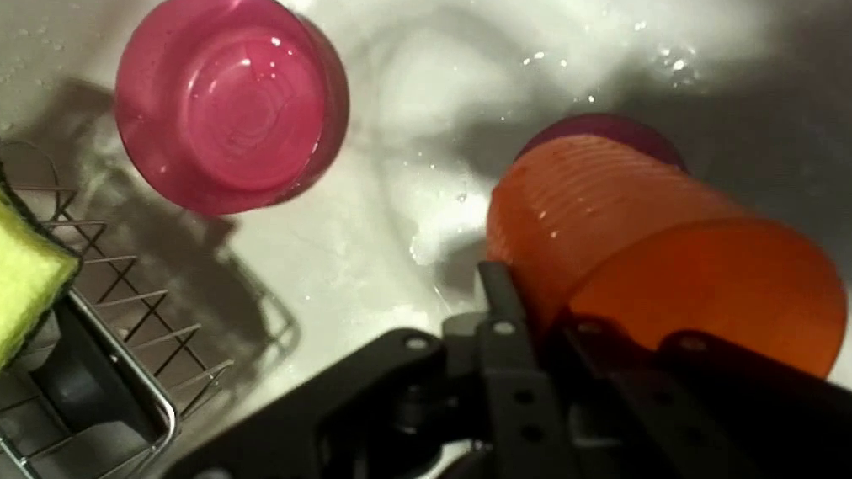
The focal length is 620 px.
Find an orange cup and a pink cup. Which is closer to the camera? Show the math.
Orange cup: pixel (632, 249), depth ≈ 13.5 cm
Pink cup: pixel (232, 102), depth ≈ 37.2 cm
Comparison: 13.5 < 37.2
Closer to the camera: orange cup
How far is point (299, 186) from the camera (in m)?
0.37
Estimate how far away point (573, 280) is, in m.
0.14
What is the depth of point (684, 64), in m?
0.32
